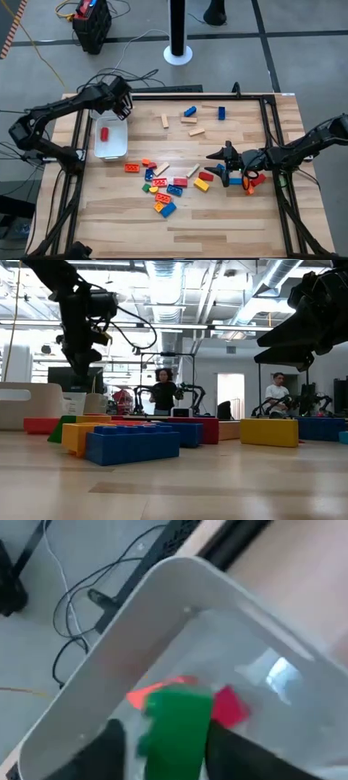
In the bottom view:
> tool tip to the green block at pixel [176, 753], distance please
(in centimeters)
1.6 centimeters.
